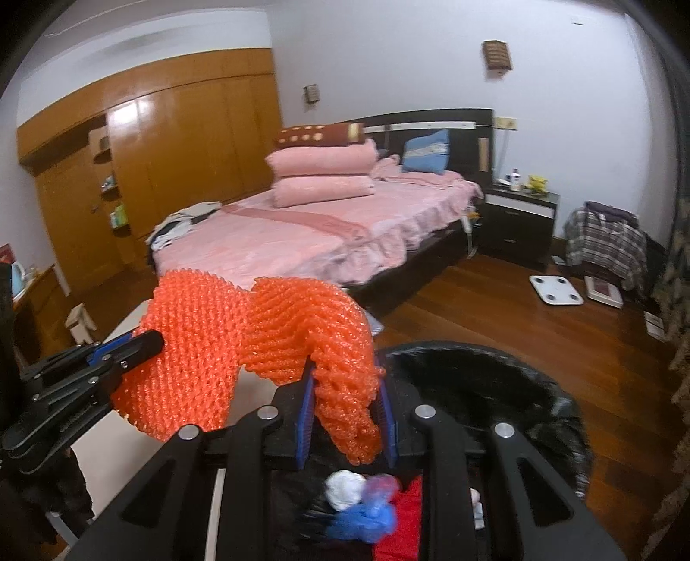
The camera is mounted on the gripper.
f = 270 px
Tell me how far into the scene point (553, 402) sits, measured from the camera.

20.8 cm

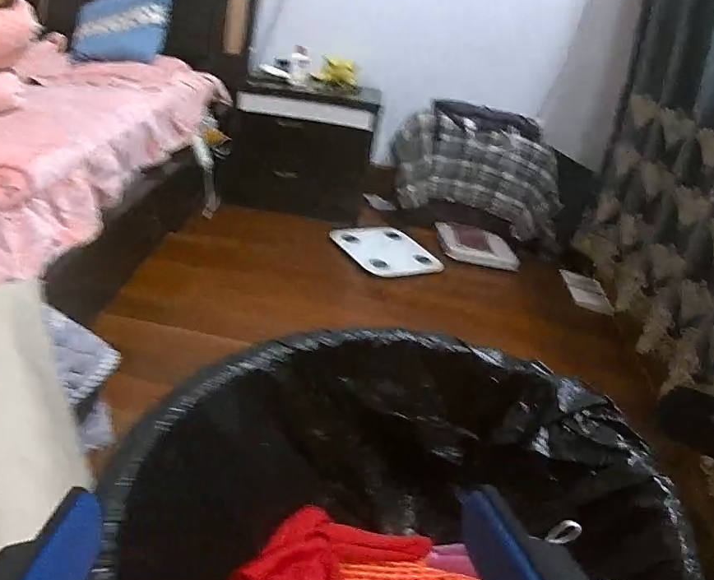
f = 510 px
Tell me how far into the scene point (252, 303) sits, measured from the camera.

129.5 cm

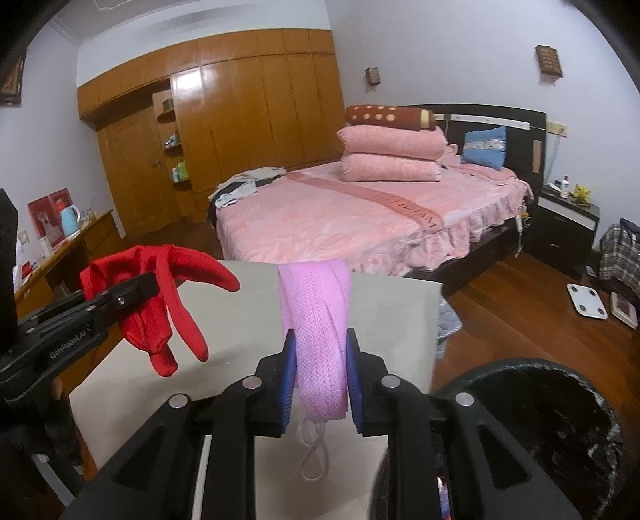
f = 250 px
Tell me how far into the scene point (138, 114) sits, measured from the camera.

219.1 cm

